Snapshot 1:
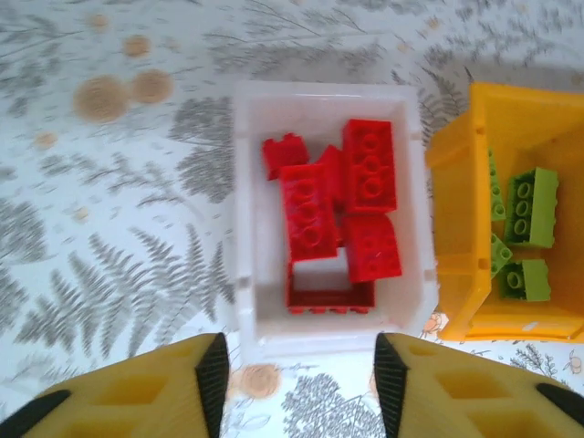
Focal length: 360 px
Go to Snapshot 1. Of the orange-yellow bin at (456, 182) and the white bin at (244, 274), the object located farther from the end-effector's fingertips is the orange-yellow bin.
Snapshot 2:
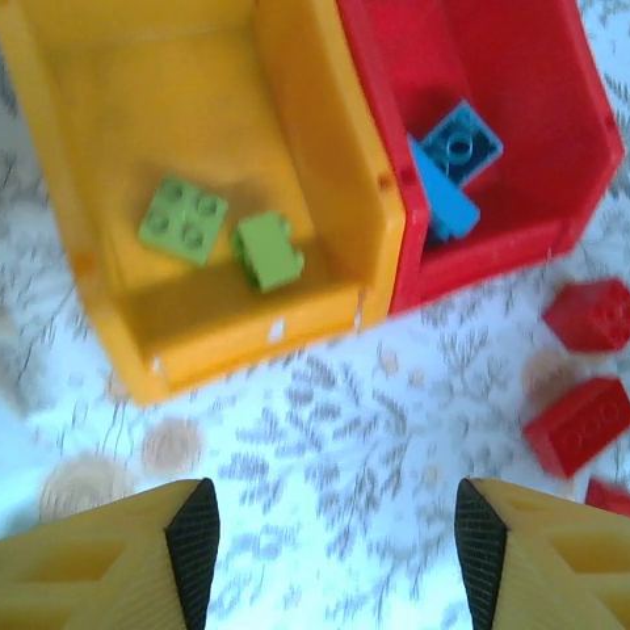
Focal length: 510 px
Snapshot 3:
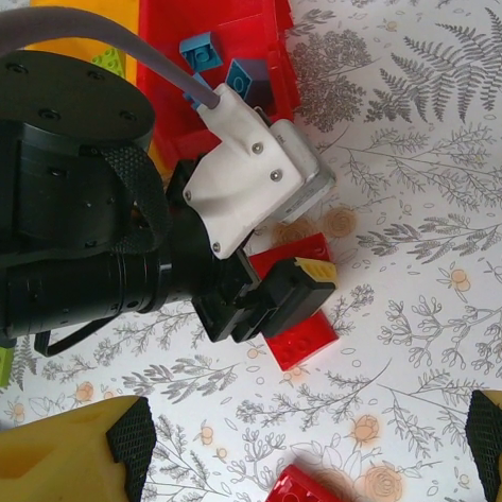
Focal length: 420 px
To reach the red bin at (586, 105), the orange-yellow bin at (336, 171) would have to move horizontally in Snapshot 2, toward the right.
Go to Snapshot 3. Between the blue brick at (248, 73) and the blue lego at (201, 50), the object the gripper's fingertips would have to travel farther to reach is the blue lego.
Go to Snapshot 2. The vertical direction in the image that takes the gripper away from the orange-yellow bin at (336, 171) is down.
